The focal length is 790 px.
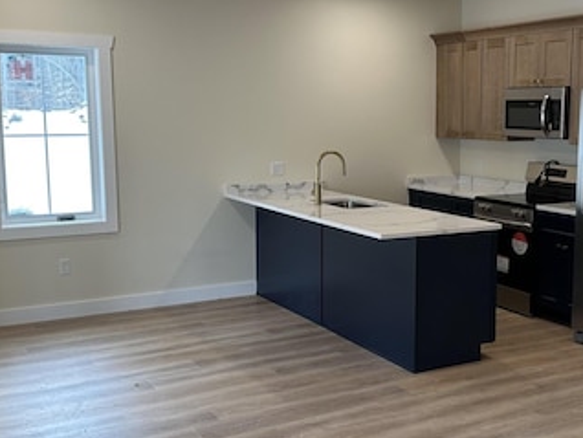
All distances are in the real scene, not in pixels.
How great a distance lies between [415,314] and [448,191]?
2.70 m

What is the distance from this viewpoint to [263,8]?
21.5ft

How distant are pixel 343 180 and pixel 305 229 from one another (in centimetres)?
138

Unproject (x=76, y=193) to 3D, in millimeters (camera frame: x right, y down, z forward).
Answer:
(-1602, -195, 6286)

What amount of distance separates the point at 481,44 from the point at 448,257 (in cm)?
279

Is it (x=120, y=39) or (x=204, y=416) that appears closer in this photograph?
(x=204, y=416)

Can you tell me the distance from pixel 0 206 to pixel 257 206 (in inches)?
71.4

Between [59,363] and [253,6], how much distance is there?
10.4ft

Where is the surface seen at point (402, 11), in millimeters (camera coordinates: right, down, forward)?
(1008, -1879, 7095)

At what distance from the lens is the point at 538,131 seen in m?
6.07

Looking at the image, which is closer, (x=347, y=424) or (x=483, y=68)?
(x=347, y=424)

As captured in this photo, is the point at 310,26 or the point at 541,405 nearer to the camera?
the point at 541,405

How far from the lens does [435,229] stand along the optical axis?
4.54 meters

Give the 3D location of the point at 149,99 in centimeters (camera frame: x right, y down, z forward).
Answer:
(-106, -91, 627)

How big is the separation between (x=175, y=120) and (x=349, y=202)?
4.94 ft

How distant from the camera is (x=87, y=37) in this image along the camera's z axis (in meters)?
6.04

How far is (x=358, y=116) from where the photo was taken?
703cm

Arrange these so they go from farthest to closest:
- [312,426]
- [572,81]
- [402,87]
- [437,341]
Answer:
[402,87] > [572,81] > [437,341] > [312,426]

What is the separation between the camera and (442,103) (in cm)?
728

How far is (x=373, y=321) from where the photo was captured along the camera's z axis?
198 inches

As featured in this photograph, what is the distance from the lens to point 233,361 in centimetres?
505

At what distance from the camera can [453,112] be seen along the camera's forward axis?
713 cm

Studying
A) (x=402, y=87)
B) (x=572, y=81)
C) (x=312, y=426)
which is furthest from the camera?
(x=402, y=87)
